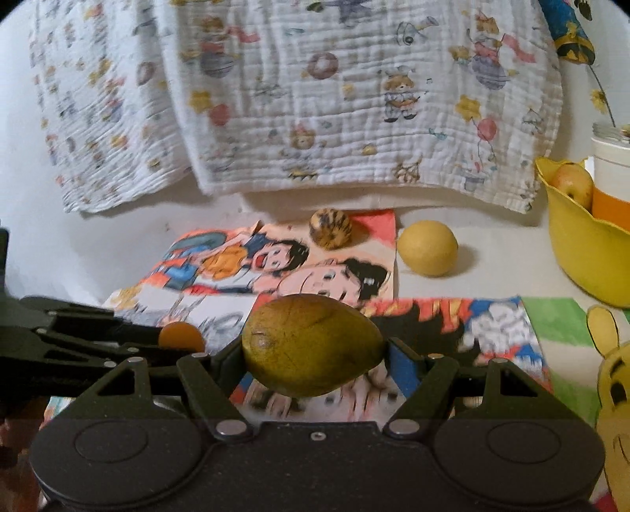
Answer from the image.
The camera is separated from the orange fruit at [180, 335] by 7.3 inches.
The greenish-brown fruit at [313, 344] lies at roughly 4.4 inches from the camera.
Looking through the camera, the lemon at [427, 247] is about 10.9 inches away.
Looking at the surface at [213, 240] and the surface at [283, 275], the one further back is the surface at [213, 240].
Out of the striped fruit at [330, 228] and the surface at [558, 353], closest to the camera is the surface at [558, 353].
The distance between the lens and the surface at [358, 210] is 15.4 inches.
